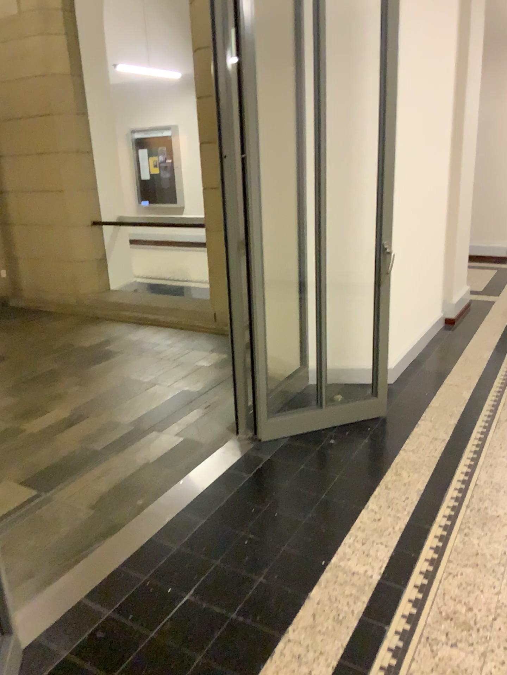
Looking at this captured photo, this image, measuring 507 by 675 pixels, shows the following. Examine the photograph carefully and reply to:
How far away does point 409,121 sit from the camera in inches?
157

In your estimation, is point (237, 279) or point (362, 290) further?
point (362, 290)

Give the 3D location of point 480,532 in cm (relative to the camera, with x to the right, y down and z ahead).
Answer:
(96, 86, 236)

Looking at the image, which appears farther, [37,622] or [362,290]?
[362,290]

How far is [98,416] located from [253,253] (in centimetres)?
161

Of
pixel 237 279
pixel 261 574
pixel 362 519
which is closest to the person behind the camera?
pixel 261 574

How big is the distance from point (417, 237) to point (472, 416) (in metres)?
1.53

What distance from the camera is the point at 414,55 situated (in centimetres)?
396

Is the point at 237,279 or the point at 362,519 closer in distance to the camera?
the point at 362,519

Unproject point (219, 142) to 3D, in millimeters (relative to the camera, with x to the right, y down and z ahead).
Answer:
(-165, -936, 2789)

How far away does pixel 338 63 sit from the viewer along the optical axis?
132 inches

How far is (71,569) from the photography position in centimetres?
226

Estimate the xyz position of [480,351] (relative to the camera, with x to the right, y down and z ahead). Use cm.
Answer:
(179, 16, 441)

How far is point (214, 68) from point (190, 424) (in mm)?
2027

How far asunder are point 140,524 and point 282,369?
1.63 metres

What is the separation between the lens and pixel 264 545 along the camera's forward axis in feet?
7.70

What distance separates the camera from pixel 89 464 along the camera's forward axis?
307 centimetres

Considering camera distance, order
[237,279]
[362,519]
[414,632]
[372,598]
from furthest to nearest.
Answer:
[237,279] → [362,519] → [372,598] → [414,632]

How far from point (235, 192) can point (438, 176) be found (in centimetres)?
231

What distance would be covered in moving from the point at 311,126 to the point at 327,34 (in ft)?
1.80

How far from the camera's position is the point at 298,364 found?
3883 mm

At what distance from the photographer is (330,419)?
329 cm

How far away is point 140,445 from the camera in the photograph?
3.25 m
